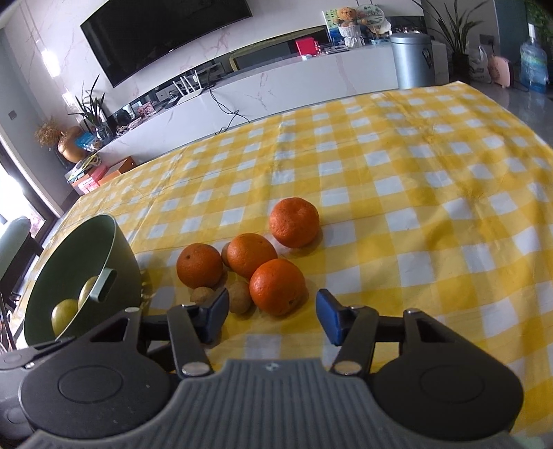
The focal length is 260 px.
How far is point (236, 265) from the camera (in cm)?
22.0
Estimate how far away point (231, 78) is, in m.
1.520
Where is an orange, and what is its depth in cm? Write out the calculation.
Pixel: (294, 219)
Edges: (294, 197), (294, 248)
Size in pixels = 248 − 197 = 51 px
Real size ≈ 4.7 cm
Depth = focal length × real size / size in pixels = 260 × 4.7 / 51 = 24.0 cm
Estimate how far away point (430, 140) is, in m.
0.292
